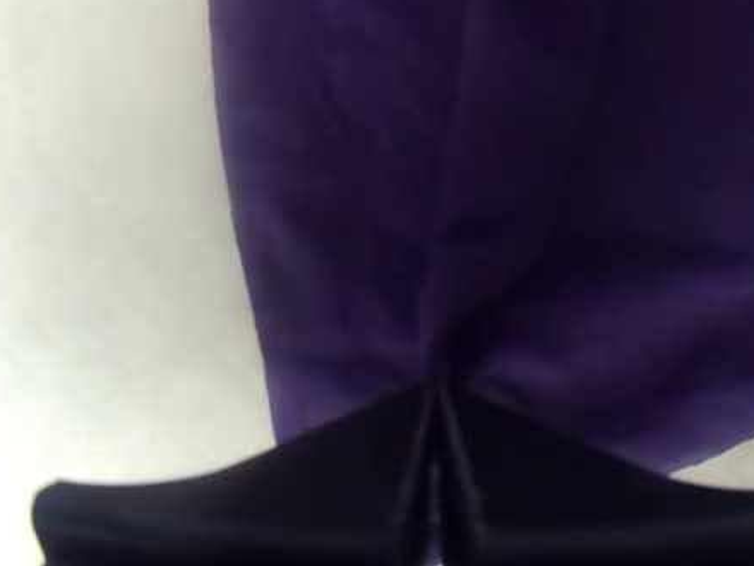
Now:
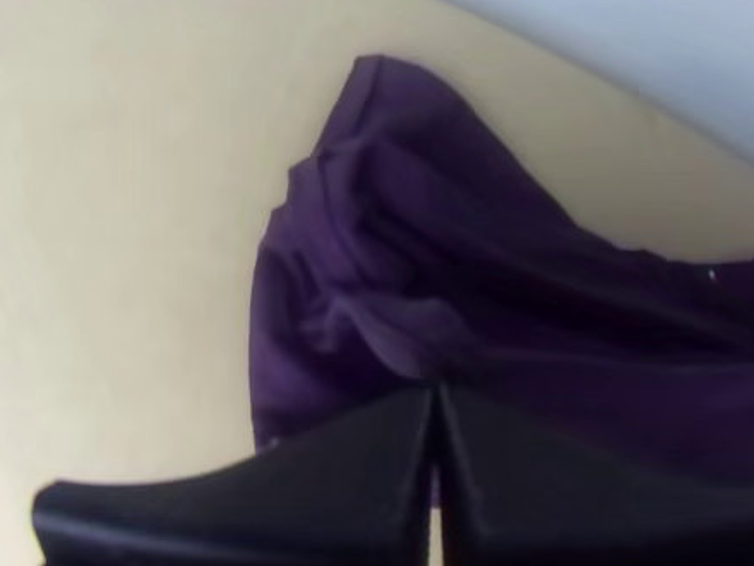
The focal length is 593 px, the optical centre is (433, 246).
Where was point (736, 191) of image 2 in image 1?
out of view
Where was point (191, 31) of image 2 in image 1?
out of view
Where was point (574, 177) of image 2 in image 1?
out of view
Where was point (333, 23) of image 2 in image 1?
out of view
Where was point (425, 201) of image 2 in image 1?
out of view
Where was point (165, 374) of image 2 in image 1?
[129, 159]
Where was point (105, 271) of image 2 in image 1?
out of view
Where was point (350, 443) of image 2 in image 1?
on the gripper
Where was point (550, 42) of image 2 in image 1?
out of view
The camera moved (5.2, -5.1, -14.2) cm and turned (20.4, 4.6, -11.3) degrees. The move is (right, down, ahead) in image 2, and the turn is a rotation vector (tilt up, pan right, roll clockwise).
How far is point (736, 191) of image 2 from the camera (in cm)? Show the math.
In image 1: out of view, so can't triangulate
Estimated depth ≈ 57.7 cm
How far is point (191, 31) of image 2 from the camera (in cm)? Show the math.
In image 1: out of view, so can't triangulate
Estimated depth ≈ 32.5 cm
